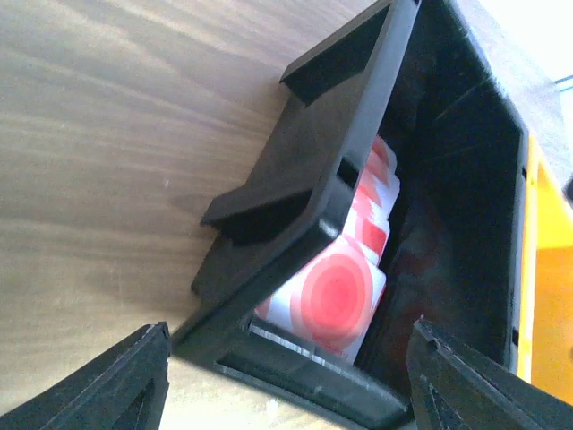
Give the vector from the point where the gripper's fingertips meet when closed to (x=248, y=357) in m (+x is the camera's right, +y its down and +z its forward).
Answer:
(-0.012, 0.010, 0.016)

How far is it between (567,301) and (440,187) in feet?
0.42

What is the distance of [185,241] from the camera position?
0.14 metres

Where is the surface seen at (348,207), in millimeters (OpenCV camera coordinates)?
(16, -3, 90)

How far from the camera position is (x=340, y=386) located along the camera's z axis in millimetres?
130

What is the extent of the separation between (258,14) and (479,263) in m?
0.17

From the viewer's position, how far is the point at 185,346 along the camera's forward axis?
4.05 inches

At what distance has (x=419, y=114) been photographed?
8.30 inches

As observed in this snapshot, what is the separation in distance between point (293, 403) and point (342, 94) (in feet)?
0.38

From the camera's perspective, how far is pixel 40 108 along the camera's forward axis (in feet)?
0.39

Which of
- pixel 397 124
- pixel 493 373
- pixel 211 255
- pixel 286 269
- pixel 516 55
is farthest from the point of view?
pixel 516 55

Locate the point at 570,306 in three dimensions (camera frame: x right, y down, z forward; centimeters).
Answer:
(19.4, 6.0, 23.7)

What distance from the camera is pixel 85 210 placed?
123mm

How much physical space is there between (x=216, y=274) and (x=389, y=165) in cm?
15.0

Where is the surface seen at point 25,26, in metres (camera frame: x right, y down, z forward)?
(-0.089, -0.066, 0.119)

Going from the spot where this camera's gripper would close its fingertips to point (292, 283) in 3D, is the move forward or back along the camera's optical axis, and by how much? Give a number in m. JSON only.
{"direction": "forward", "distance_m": 0.062}

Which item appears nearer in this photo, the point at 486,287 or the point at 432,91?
the point at 486,287

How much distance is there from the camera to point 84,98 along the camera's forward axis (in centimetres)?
12.8

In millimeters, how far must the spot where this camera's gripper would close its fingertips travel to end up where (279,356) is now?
22

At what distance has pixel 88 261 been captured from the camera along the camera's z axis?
0.12 metres

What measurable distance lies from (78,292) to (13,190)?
0.126 feet

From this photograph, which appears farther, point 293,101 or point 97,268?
point 293,101

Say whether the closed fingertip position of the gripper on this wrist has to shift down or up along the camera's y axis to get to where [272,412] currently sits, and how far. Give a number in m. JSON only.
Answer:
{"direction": "down", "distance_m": 0.053}

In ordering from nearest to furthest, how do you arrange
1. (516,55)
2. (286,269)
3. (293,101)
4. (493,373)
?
(493,373), (286,269), (293,101), (516,55)

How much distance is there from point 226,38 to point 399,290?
0.522 feet

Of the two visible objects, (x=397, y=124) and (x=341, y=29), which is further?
(x=397, y=124)

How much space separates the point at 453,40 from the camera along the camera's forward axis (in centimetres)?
16.4
